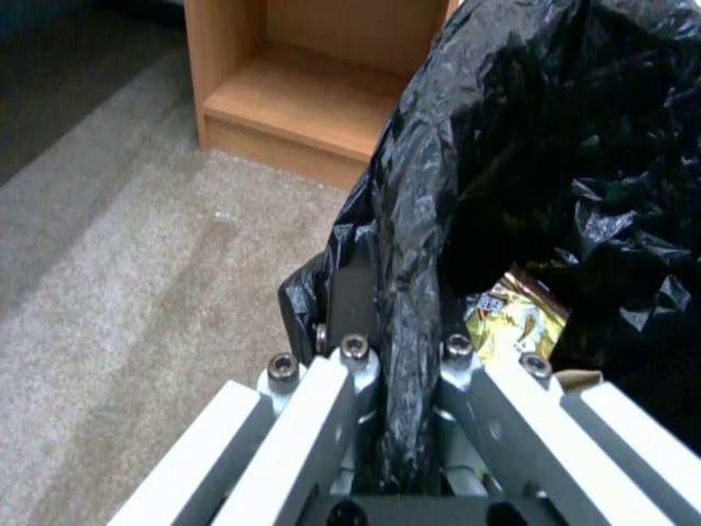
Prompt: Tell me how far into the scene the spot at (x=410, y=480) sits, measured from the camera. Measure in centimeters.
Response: 8.5 centimeters

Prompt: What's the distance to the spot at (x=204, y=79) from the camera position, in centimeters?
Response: 59.9 centimeters

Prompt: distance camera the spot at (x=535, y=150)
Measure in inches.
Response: 6.6 inches

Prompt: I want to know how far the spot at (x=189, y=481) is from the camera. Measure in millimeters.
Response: 64 millimeters

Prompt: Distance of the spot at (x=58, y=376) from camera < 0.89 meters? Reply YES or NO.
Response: YES

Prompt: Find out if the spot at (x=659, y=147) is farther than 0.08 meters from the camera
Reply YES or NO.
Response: YES

